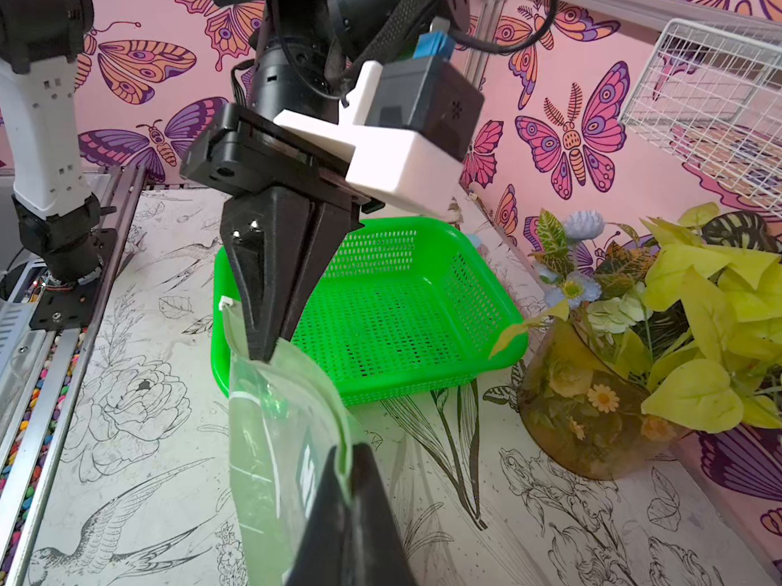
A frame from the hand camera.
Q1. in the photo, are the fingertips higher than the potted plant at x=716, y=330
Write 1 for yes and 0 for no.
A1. 0

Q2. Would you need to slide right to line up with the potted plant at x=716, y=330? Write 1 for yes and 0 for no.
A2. 1

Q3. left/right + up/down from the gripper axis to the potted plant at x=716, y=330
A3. 261mm right, 77mm down

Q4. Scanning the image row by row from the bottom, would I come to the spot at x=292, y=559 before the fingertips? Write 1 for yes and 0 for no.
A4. 1

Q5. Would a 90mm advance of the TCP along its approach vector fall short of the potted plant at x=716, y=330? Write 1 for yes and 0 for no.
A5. 1

